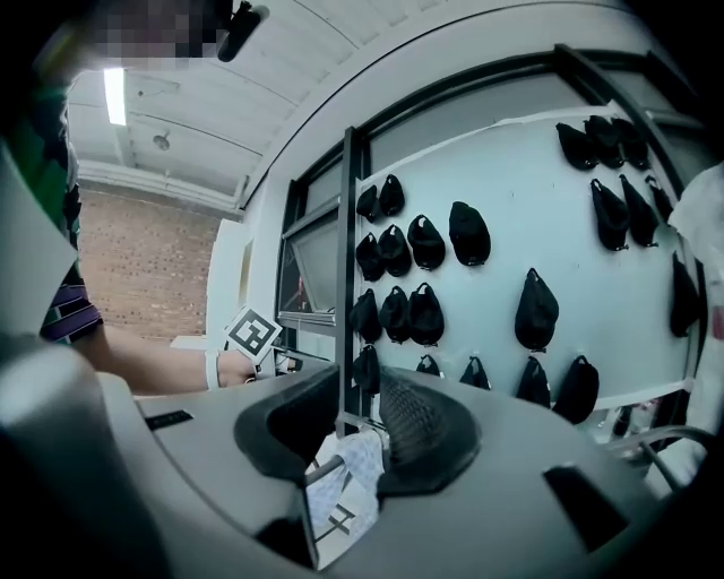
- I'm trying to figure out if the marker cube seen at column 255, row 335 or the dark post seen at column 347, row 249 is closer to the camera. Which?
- The marker cube.
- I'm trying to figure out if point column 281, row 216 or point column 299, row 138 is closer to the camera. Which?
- Point column 299, row 138.
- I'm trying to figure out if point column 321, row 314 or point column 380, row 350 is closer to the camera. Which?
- Point column 380, row 350.
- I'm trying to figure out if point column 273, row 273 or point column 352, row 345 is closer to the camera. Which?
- Point column 352, row 345.
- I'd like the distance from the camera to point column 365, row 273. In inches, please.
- 36.4 inches.
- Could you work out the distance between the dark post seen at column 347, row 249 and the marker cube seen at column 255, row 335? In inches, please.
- 30.4 inches.
